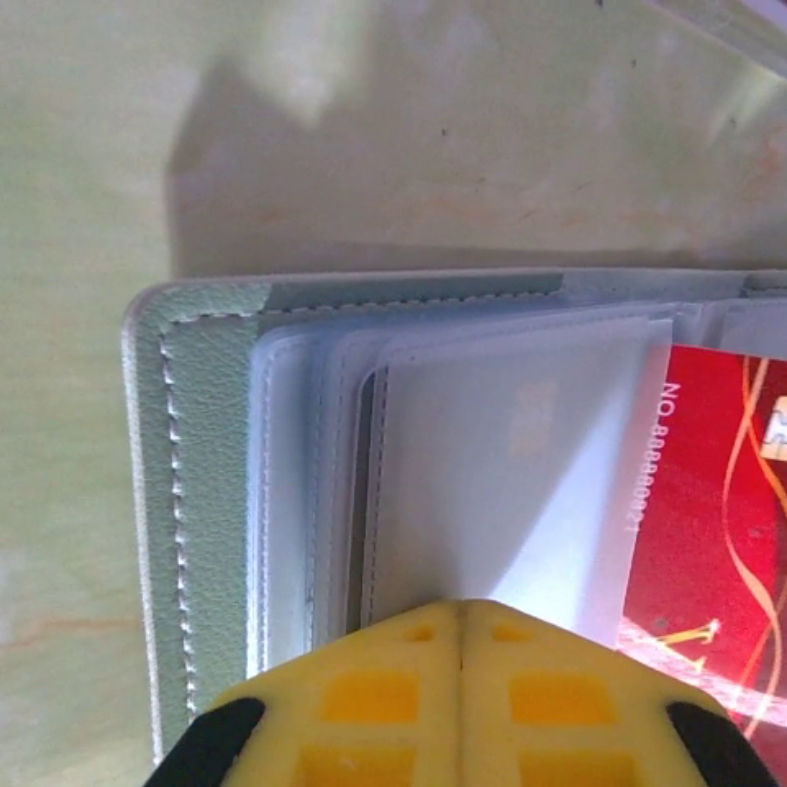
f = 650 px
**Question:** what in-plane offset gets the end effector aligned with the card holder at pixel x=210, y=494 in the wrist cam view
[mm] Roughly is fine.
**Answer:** 29 mm left; 26 mm up

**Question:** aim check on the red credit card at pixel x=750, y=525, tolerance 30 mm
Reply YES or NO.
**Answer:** NO

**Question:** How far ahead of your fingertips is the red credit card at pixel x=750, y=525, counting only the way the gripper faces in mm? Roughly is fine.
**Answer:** 17 mm

